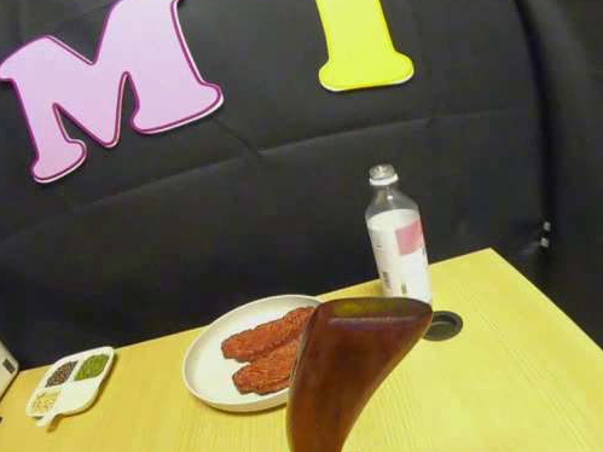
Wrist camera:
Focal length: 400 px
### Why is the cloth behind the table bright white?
The cloth behind the table is black, not white.

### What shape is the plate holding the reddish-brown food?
Round

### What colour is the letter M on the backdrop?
Pink with a darker purple-pink edge

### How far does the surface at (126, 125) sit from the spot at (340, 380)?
58.5 cm

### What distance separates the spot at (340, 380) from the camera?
9.3 cm

